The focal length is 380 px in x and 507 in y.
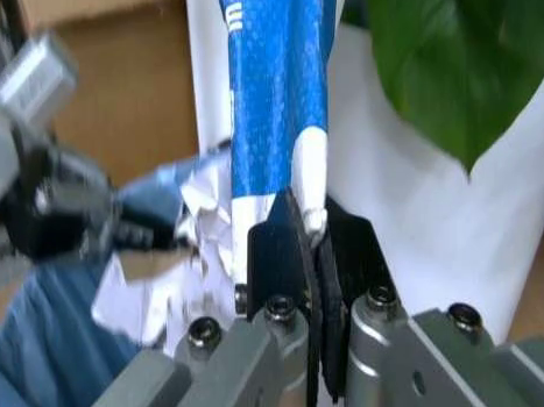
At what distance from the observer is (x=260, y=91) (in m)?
0.127

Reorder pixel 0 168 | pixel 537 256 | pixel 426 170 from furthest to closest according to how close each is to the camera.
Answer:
1. pixel 537 256
2. pixel 426 170
3. pixel 0 168

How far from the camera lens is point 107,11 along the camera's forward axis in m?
0.699

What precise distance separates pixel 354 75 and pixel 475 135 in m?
0.166

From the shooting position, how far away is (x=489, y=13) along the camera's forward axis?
276 millimetres

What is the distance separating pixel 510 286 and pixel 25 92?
0.593m

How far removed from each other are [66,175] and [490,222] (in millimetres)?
455

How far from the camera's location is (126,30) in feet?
2.578

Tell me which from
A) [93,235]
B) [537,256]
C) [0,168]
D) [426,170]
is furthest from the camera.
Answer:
[537,256]

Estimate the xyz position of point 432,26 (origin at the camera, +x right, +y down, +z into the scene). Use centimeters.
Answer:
(13.2, -10.9, 31.1)

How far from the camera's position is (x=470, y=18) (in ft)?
0.962

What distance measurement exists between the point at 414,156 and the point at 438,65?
13.3 cm

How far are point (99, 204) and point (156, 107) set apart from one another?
0.683 metres

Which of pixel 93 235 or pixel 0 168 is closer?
pixel 0 168

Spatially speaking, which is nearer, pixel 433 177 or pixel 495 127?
pixel 495 127

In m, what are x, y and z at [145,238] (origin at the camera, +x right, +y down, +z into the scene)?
(-0.089, 0.019, 0.260)

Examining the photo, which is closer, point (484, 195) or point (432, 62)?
point (432, 62)

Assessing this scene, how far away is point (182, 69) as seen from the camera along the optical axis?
891 mm

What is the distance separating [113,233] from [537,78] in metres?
0.311

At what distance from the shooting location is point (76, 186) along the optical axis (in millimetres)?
232

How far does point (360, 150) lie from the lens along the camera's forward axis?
0.482m

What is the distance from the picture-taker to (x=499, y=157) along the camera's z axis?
41.5cm

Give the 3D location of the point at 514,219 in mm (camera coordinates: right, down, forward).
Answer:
(297, 15, 464)
